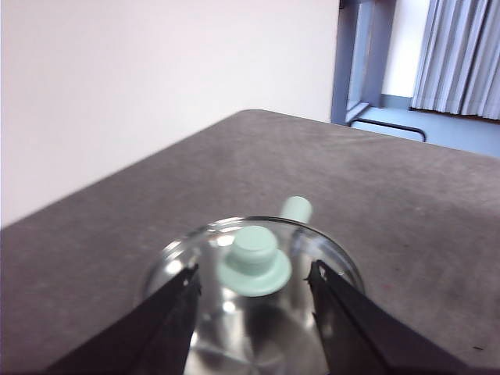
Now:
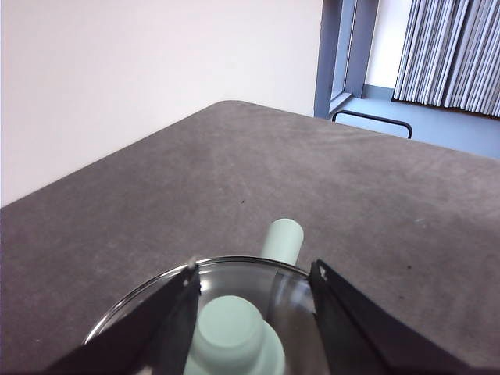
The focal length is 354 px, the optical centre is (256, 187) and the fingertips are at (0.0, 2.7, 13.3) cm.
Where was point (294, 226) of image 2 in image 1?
[305, 203]
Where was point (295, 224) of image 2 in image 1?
[306, 202]
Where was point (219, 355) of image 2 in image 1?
[246, 255]
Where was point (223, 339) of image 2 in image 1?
[250, 246]
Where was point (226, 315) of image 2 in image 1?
[253, 235]
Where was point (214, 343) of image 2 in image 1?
[244, 247]
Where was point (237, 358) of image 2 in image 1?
[258, 257]
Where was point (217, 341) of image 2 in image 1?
[246, 246]
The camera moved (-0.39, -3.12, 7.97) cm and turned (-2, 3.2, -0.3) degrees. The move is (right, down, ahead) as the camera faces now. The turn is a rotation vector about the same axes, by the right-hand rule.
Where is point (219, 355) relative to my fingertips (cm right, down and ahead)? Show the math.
In image 1: (246, 255)
Lens distortion: small
Without the rotation = (246, 255) rotated by (2, -3.2, 0.3) degrees = (226, 242)
Parallax in y = 242 - 355 = -113 px
Pixels from centre = 242 - 187 = 55 px
Depth = (focal length × move down - pixels from centre × move ahead) / parallax = (354 × (-3.12) - 55 × 7.97) / (-113) = (-1104.48 - 438.35) / (-113) = -1542.83 / (-113) = 13.7 cm
Right of the camera = (x - centre x) × depth / focal length = (219 - 256) × 13.7 / 354 = -1.4 cm
Down from the camera = (y - centre y) × depth / focal length = (355 - 187) × 13.7 / 354 = 6.5 cm
From the fingertips = (right, down, depth) - fingertips = (-1.4, 6.5, 13.7) - (0.0, 2.7, 13.3) = (-1.4, 3.8, 0.4) cm
Would closing now pinch that exact spot? no
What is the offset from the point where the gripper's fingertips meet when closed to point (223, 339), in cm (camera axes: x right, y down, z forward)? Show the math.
In image 1: (250, 246)
Lens distortion: small
Without the rotation = (250, 246) rotated by (2, -3.2, 0.3) degrees = (230, 233)
Parallax in y = 233 - 339 = -106 px
Pixels from centre = 233 - 187 = 46 px
Depth = (focal length × move down - pixels from centre × move ahead) / parallax = (354 × (-3.12) - 46 × 7.97) / (-106) = (-1104.48 - 366.62) / (-106) = -1471.1 / (-106) = 13.9 cm
Right of the camera = (x - centre x) × depth / focal length = (223 - 256) × 13.9 / 354 = -1.3 cm
Down from the camera = (y - centre y) × depth / focal length = (339 - 187) × 13.9 / 354 = 6.0 cm
From the fingertips = (right, down, depth) - fingertips = (-1.3, 6.0, 13.9) - (0.0, 2.7, 13.3) = (-1.3, 3.3, 0.6) cm
Would closing now pinch that exact spot? no
